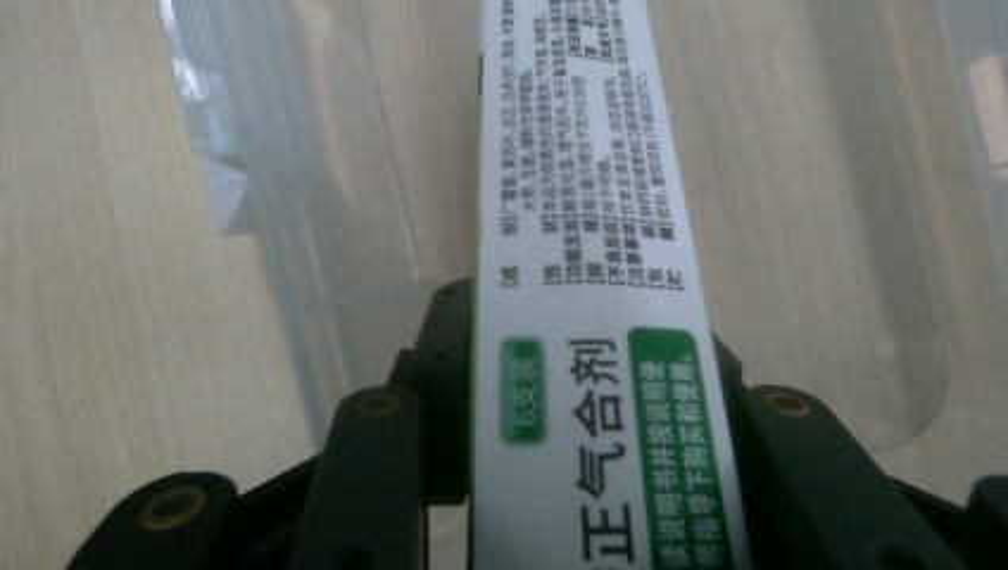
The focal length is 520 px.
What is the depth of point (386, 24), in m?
0.191
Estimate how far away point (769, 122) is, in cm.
19.0
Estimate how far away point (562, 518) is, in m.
0.061
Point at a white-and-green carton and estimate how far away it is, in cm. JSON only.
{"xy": [607, 480], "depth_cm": 6.3}
